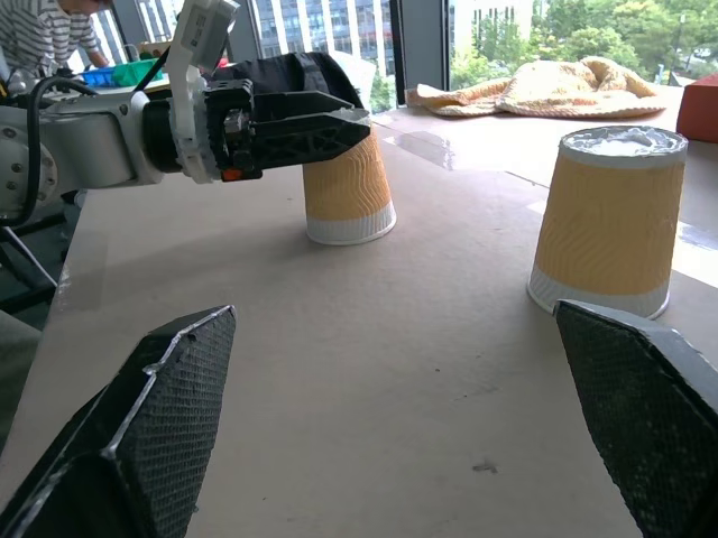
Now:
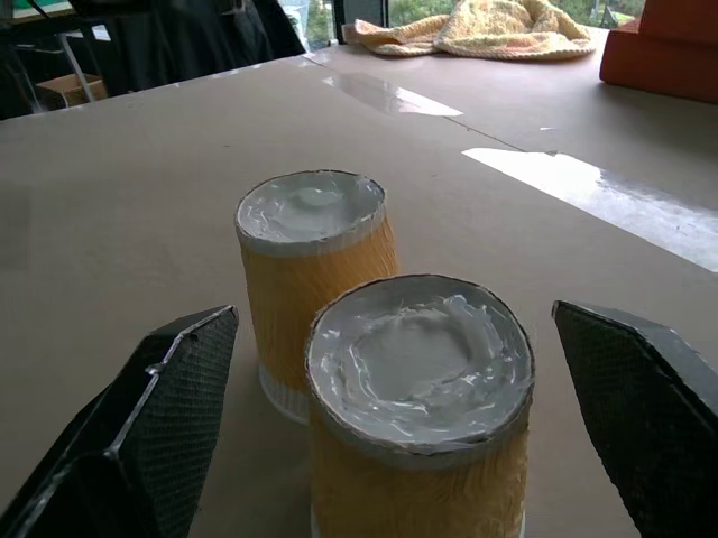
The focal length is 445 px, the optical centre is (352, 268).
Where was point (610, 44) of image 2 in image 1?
[688, 98]
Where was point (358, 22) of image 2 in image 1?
[420, 87]
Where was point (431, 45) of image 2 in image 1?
[493, 106]
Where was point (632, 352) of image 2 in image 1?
on the gripper
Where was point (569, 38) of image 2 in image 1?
[638, 96]
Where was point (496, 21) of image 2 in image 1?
[559, 82]
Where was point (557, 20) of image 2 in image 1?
[624, 80]
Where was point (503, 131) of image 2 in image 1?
hidden
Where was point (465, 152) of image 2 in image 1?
[529, 207]
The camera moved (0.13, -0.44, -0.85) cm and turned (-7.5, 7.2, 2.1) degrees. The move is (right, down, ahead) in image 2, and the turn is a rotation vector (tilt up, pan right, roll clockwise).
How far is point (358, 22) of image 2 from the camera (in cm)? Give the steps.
In image 1: (420, 87)
Lens distortion: small
Corrected for the turn = (420, 87) rotated by (7.5, -7.2, -2.1) degrees = (358, 16)
Shift in y = 16 − 22 = -6 px, too small to triangulate
Estimated depth ≈ 66.1 cm
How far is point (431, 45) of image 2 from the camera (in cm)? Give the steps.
In image 1: (493, 106)
Lens distortion: small
Corrected for the turn = (493, 106) rotated by (7.5, -7.2, -2.1) degrees = (433, 38)
Shift in y = 38 − 45 = -7 px, too small to triangulate
Estimated depth ≈ 60.9 cm
